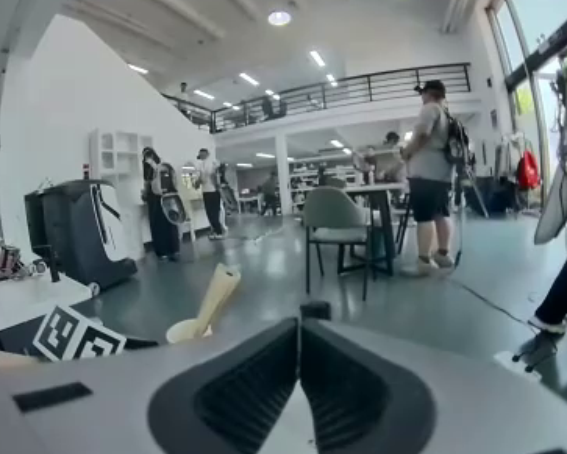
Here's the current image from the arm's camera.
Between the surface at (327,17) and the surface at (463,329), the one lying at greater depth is the surface at (327,17).
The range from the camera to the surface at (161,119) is 369cm.
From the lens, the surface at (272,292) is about 188cm away.
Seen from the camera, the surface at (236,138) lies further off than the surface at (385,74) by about 193cm.
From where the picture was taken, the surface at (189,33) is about 562cm away.
